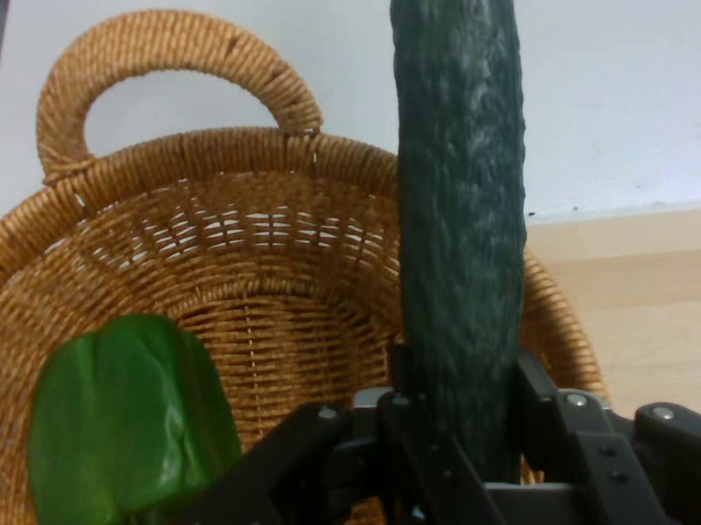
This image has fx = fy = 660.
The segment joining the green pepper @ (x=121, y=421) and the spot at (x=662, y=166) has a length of 27 centimetres.
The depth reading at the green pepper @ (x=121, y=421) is 24 centimetres.
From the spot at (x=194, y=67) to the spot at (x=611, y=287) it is 20 centimetres.
